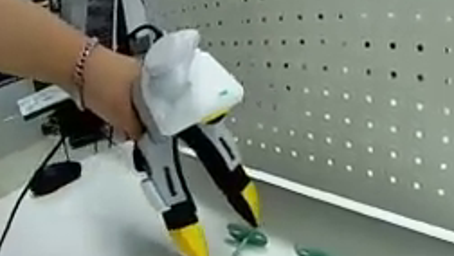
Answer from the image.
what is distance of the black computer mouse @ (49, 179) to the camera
around 538 millimetres
